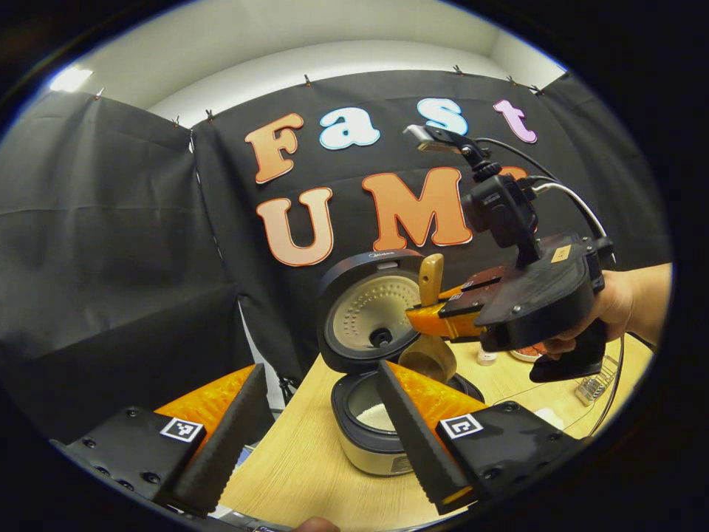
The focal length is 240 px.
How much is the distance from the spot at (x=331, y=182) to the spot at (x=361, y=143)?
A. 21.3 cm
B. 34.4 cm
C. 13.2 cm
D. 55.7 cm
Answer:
A. 21.3 cm
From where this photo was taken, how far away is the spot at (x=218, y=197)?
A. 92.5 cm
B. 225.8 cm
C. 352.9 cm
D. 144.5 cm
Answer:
A. 92.5 cm
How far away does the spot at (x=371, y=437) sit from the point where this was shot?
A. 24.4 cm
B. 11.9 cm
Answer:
A. 24.4 cm
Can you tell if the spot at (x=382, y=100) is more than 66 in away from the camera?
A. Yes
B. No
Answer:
B. No
